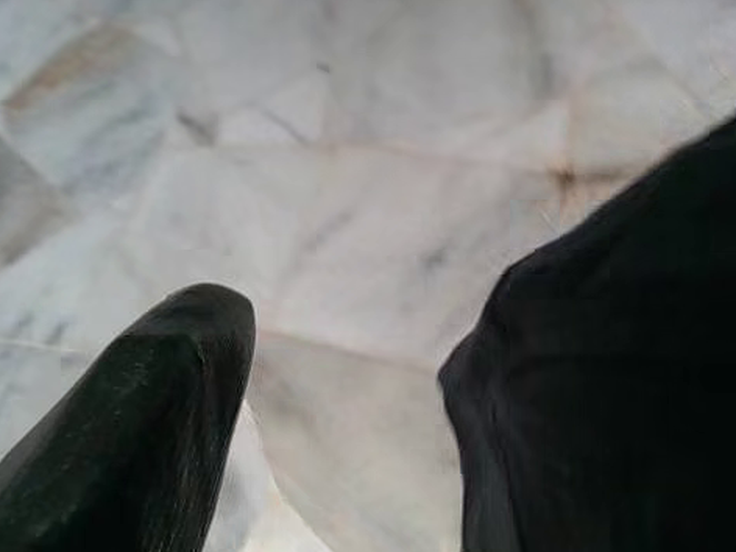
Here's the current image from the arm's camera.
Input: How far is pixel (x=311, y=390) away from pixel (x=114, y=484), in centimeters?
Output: 71.4cm
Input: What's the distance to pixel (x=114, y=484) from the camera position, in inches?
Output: 2.3in
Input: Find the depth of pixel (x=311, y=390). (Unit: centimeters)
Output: 76.1cm
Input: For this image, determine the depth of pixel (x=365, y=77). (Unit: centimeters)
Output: 92.3cm
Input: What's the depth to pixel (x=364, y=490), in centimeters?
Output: 69.5cm
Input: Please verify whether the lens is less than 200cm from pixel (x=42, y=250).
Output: yep
